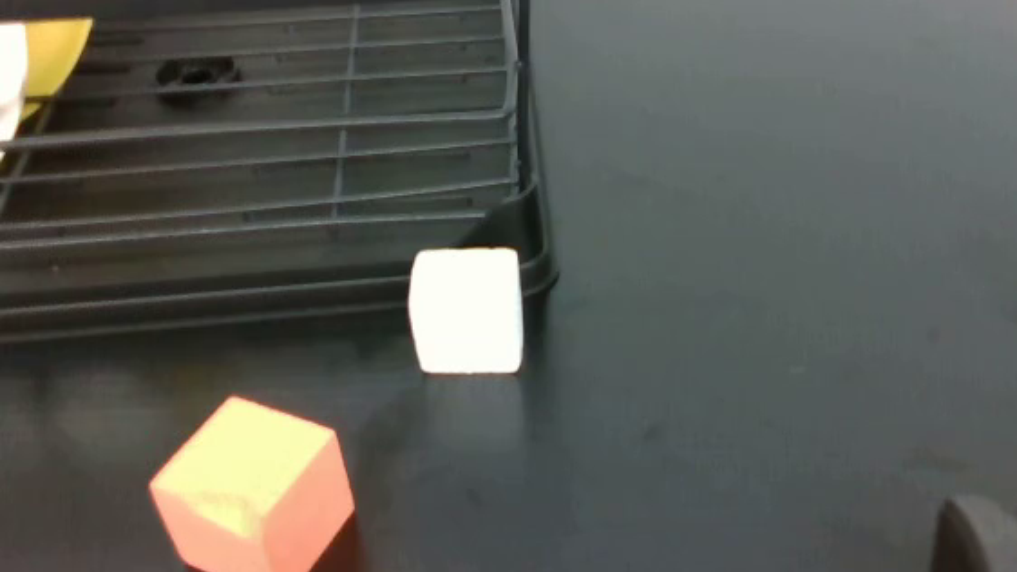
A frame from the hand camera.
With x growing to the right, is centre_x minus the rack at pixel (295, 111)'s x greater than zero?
yes
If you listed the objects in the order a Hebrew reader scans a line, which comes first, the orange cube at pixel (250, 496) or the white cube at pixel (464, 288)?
the white cube
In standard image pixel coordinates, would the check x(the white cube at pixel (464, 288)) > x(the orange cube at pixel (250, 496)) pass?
yes
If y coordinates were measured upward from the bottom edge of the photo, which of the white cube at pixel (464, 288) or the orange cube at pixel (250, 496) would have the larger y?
the white cube
